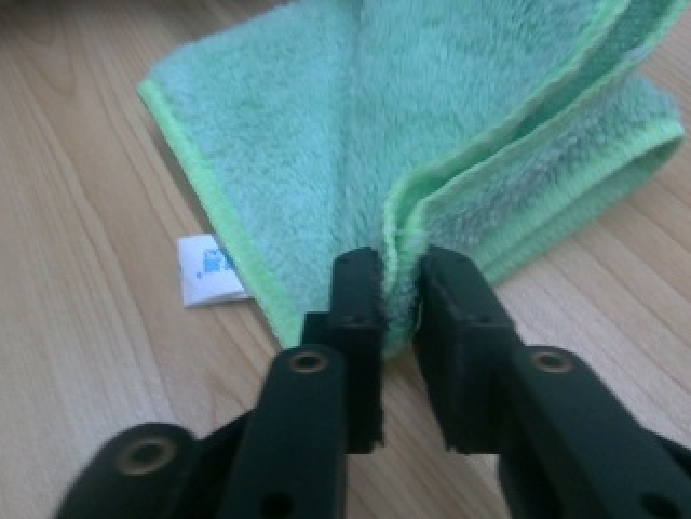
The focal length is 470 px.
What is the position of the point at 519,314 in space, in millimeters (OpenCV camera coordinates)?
(45, 14, 120)

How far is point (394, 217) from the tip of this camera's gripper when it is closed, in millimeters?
21

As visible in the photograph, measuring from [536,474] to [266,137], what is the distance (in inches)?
4.39

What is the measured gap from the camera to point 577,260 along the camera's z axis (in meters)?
0.122

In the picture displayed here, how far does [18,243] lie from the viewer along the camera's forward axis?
0.529 ft

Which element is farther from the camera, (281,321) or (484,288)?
(281,321)

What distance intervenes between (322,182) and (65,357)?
0.091m

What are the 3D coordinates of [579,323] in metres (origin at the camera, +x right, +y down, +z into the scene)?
(0.059, 0.016, 0.116)

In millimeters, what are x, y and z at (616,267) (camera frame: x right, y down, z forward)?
(71, 2, 120)

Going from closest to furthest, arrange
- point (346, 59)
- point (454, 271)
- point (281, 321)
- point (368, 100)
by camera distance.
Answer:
point (454, 271), point (281, 321), point (368, 100), point (346, 59)

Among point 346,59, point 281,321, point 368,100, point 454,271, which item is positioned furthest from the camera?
point 346,59

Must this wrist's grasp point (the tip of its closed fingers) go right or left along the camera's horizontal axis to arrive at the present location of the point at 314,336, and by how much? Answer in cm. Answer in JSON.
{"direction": "left", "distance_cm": 1.7}

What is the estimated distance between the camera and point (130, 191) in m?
0.162

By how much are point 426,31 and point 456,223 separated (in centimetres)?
6.8

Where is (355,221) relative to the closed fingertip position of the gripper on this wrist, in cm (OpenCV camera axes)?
(-0.9, -1.5, 0.1)

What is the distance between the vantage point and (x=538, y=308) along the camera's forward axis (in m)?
0.120

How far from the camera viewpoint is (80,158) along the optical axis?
0.570 feet

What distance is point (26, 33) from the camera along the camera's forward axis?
0.216 m

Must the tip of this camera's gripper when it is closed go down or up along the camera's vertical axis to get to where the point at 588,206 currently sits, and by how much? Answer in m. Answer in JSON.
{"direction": "up", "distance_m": 0.019}

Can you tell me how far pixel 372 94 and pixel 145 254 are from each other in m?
0.085

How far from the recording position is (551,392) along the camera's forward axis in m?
0.061

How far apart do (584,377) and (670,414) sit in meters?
0.060

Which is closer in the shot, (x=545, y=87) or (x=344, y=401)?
(x=344, y=401)

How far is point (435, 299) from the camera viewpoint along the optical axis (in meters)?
0.084

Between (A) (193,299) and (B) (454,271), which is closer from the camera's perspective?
(B) (454,271)

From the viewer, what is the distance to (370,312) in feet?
0.254

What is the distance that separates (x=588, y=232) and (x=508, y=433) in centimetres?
7.1
